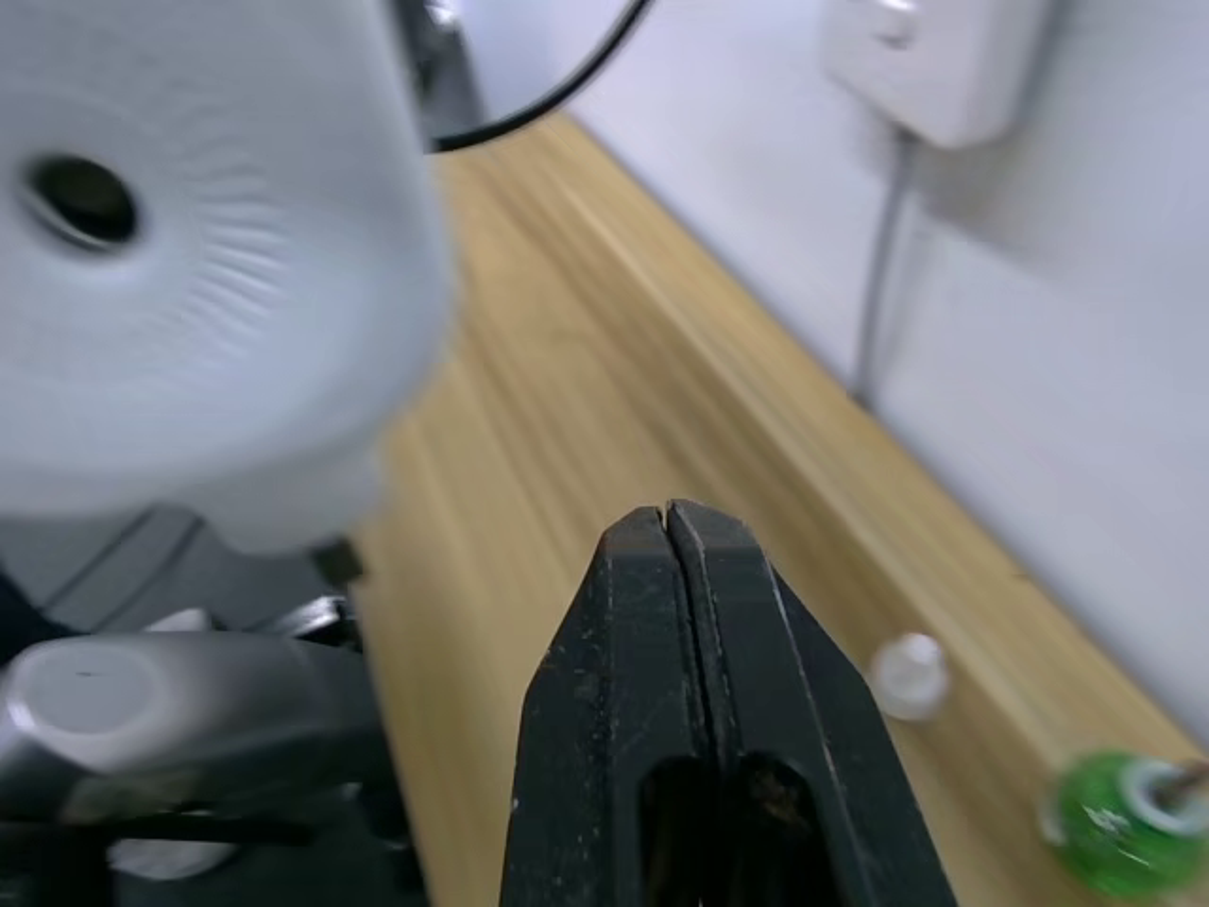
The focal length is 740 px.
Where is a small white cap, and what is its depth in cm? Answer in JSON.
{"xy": [911, 677], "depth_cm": 31.9}
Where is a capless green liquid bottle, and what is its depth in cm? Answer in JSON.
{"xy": [1124, 822], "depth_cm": 25.1}
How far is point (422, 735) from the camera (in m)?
0.336
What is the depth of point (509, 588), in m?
0.375
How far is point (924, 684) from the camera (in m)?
0.315
